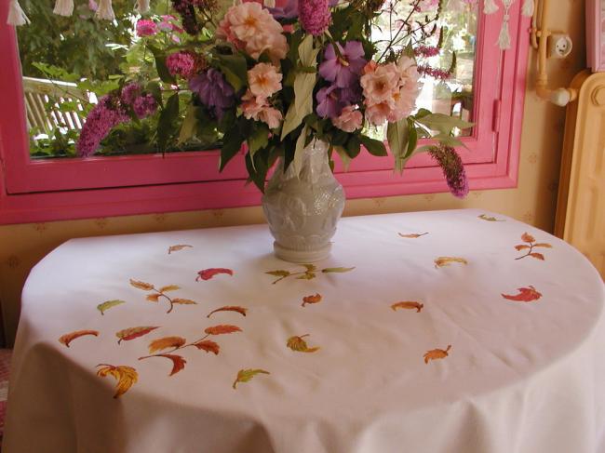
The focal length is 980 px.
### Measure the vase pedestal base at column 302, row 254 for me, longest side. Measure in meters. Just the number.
0.11

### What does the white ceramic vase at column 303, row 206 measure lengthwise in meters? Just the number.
0.25

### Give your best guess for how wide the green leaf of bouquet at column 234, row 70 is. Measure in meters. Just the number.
0.04

